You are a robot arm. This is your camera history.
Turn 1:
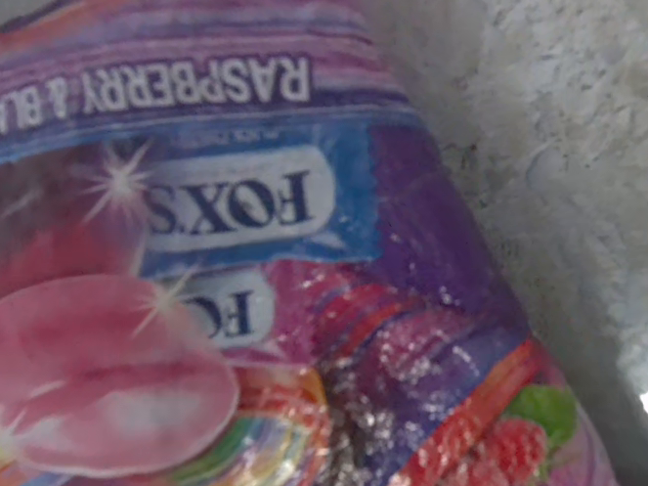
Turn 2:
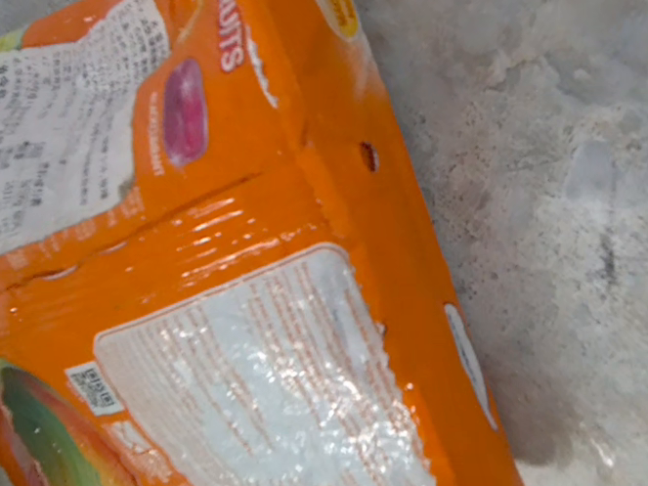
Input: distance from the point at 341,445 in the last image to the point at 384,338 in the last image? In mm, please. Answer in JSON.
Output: {"result_mm": 28}
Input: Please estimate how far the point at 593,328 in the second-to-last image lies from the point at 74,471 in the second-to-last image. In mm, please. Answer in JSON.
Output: {"result_mm": 87}
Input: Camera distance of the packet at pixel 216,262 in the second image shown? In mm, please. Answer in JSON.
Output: {"result_mm": 130}
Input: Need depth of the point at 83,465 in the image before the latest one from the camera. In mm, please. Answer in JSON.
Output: {"result_mm": 119}
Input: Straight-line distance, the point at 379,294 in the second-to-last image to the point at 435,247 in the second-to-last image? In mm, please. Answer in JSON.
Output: {"result_mm": 9}
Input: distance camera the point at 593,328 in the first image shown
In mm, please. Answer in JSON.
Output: {"result_mm": 105}
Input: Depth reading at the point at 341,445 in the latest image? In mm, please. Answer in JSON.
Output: {"result_mm": 132}
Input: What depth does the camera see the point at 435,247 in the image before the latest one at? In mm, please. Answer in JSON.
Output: {"result_mm": 88}
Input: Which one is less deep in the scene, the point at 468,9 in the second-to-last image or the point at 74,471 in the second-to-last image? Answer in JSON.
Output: {"result": "point at 468,9 in the second-to-last image"}
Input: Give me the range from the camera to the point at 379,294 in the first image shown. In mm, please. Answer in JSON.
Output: {"result_mm": 89}
